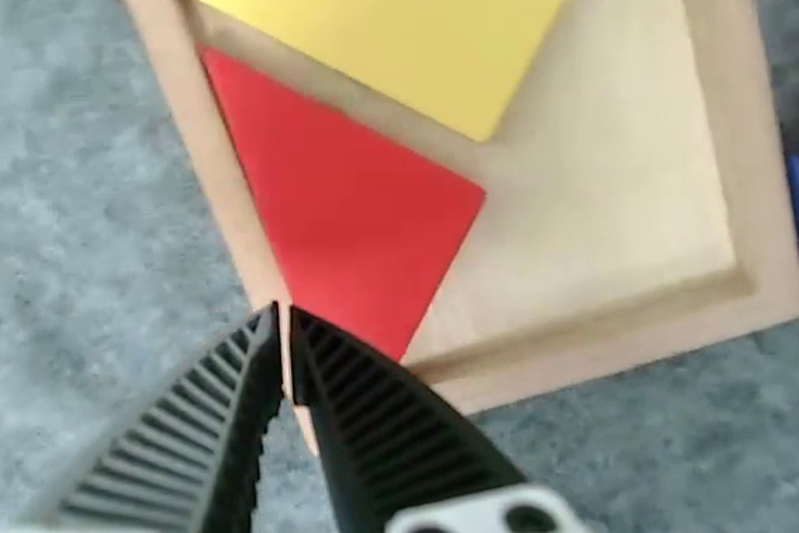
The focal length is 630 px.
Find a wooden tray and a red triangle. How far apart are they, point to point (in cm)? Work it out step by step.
Wooden tray: at (166, 31), depth ≈ 13.5 cm
Red triangle: at (350, 215), depth ≈ 14.1 cm
Offset across the image ≈ 5.5 cm
Depth offset = 14.1 − 13.5 = 0.6 cm
Distance = √(offset across the image² + depth offset²) = √(5.5² + 0.6²) = 5.5 cm
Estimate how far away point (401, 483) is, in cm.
8.4
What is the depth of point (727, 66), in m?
0.14
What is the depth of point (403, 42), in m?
0.13
